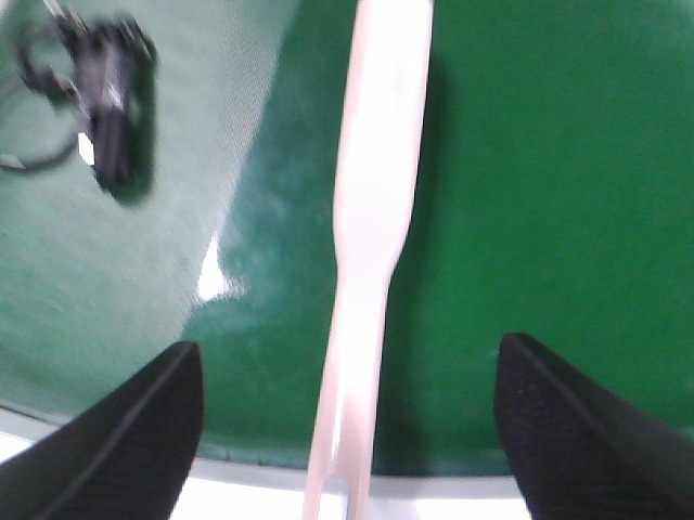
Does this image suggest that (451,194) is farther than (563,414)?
Yes

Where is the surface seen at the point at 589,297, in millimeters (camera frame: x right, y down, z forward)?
(134, 30, 301)

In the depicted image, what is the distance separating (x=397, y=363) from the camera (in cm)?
29.5

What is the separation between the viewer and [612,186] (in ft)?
1.02

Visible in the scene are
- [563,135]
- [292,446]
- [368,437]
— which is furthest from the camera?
[563,135]

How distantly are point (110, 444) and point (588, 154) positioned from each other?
302mm

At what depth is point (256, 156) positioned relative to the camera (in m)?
0.31

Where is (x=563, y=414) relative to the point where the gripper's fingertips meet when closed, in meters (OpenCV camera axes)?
(0.035, -0.002, -0.032)

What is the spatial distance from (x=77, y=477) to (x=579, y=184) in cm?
30.0

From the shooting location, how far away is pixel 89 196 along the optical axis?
30.5cm

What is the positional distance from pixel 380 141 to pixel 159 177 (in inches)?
5.27

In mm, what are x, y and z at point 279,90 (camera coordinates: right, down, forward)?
(-40, -90, 316)

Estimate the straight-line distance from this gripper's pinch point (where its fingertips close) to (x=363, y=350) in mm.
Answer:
108

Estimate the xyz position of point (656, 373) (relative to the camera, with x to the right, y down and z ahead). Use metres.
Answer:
(0.168, 0.071, 0.297)

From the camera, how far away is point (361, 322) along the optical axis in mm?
231

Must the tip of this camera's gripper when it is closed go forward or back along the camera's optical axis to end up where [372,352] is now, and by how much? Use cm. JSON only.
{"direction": "forward", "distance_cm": 10.8}

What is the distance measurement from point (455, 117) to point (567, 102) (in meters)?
0.07

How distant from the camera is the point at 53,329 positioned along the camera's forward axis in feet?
0.96

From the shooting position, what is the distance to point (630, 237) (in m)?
0.31

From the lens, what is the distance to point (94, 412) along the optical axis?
8.5 centimetres

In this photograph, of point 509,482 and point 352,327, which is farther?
point 509,482

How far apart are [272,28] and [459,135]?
12.8 cm

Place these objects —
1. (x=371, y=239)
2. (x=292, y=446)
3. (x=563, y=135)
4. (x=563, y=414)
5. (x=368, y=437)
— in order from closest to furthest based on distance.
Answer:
1. (x=563, y=414)
2. (x=368, y=437)
3. (x=371, y=239)
4. (x=292, y=446)
5. (x=563, y=135)

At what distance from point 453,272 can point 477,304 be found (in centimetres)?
2.2

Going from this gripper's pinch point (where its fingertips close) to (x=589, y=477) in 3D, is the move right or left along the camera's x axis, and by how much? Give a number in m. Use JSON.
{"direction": "right", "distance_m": 0.036}

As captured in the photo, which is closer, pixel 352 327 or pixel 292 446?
pixel 352 327

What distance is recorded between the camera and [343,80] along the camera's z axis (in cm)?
31.7
